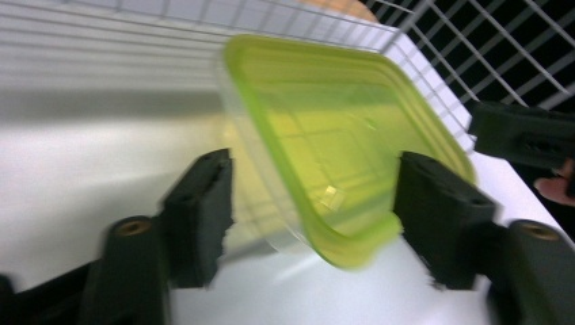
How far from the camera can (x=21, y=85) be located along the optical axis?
12.4cm

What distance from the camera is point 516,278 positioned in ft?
0.189

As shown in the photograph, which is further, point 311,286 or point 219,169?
point 311,286

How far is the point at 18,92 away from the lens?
0.401 ft

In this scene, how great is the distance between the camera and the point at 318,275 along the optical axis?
0.539 feet

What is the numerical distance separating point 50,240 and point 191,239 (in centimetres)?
7.0

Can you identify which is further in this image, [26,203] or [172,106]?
[172,106]

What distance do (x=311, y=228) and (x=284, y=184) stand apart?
16mm

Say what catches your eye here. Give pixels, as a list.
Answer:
- container [339,142]

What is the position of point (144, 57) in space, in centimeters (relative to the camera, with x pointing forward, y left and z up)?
(16.6, 8.1, 6.0)

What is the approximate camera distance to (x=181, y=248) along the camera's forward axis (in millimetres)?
69

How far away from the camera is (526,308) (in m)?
0.052

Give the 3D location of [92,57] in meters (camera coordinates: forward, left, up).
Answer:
(0.149, 0.099, 0.054)

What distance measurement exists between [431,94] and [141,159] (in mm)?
374

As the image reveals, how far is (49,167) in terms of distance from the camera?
0.113 meters

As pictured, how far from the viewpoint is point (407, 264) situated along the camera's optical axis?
0.205 metres

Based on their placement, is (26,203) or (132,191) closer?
(26,203)

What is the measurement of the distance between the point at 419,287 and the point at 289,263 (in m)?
0.102
